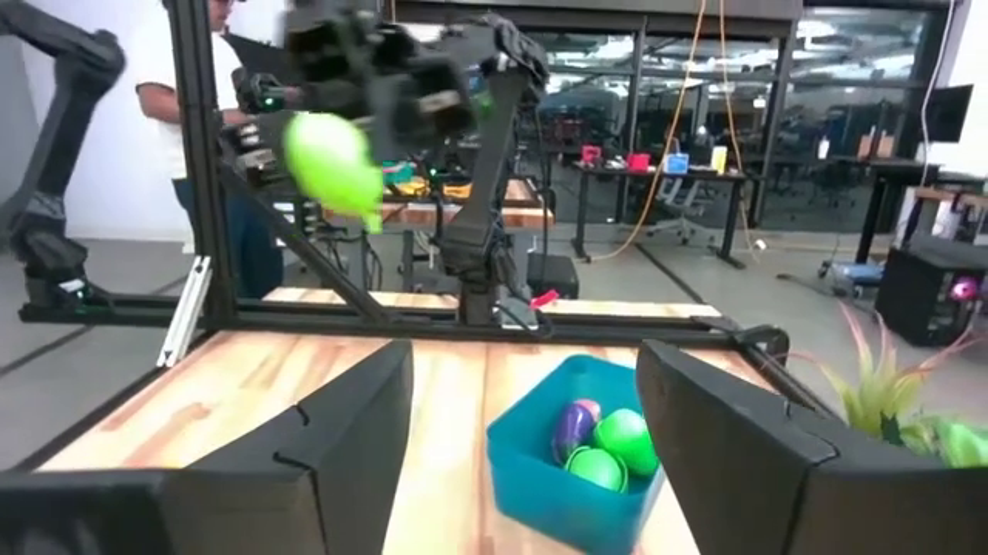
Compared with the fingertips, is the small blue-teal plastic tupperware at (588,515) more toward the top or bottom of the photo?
bottom
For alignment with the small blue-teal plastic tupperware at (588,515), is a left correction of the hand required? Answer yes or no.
no
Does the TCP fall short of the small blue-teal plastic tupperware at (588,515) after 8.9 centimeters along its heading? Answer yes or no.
yes
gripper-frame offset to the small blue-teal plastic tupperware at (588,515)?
5.5 centimeters right, 21.9 centimeters down, 16.5 centimeters forward
